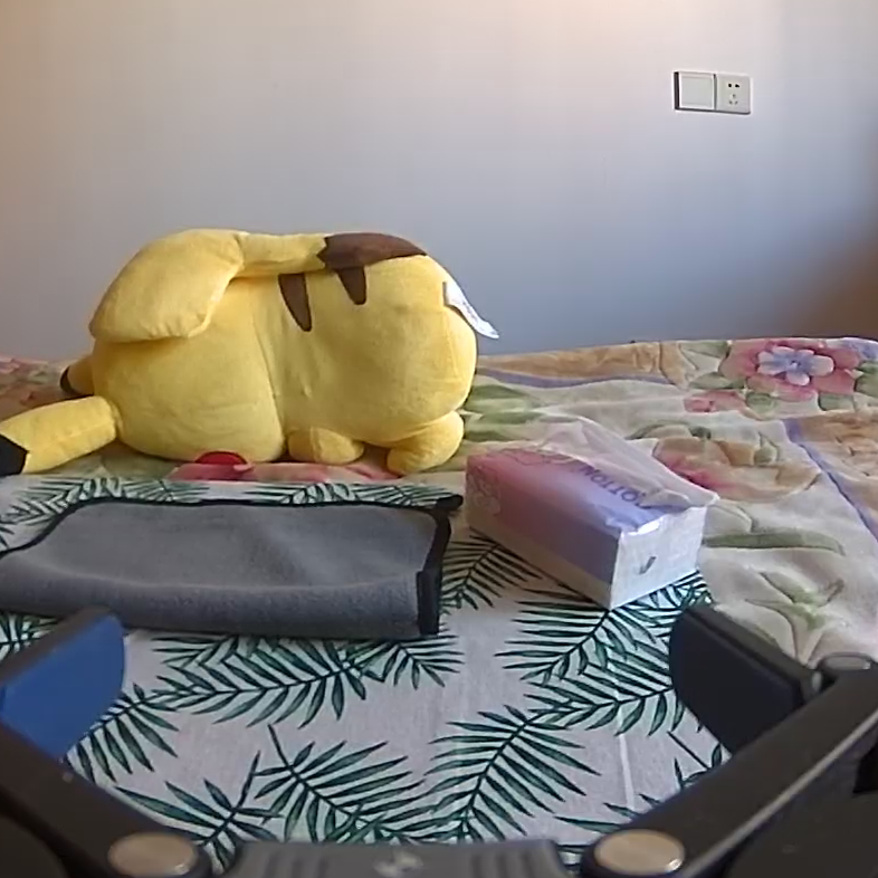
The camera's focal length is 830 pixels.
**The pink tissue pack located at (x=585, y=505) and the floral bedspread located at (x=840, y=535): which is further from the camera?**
It would be the floral bedspread.

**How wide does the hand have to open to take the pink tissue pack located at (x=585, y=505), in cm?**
Best guess: 9.9 centimetres.

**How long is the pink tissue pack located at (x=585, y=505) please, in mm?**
Maybe 163 millimetres.

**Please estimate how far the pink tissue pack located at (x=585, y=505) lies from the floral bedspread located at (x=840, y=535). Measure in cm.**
Just about 25.3 centimetres.

